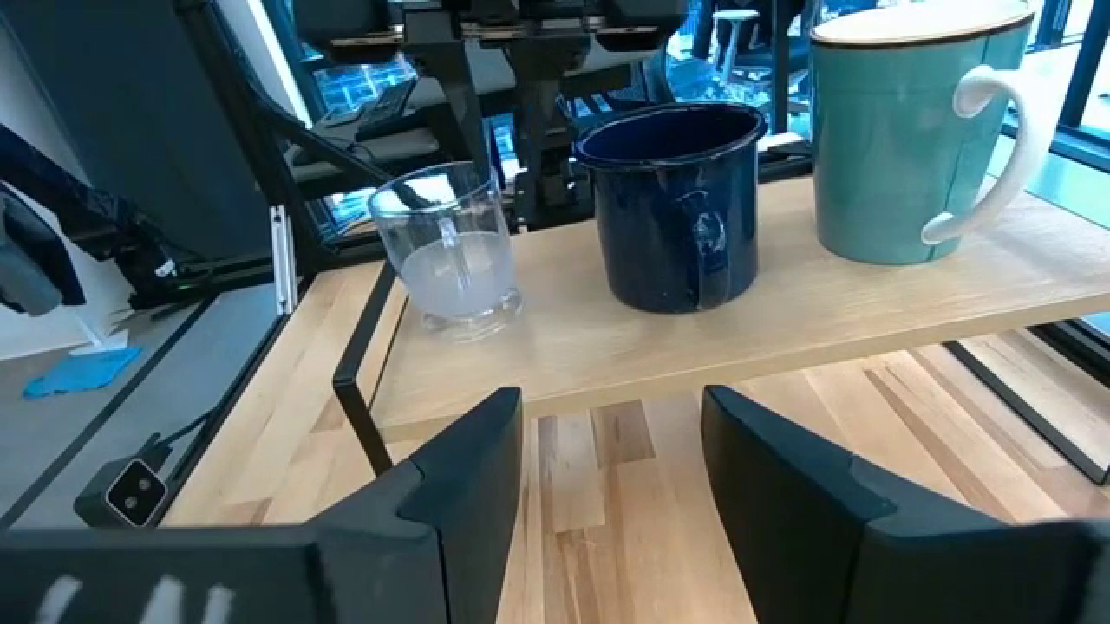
> Counting the glossy black handled mug near (699, 269) and the teal mug near (920, 78), how many lie further left in the image than the teal mug near (920, 78): one or none?
one
> Rotate the picture so its right edge becomes the top. Is the glossy black handled mug near (699, 269) now above or below the teal mug near (920, 78)?
below
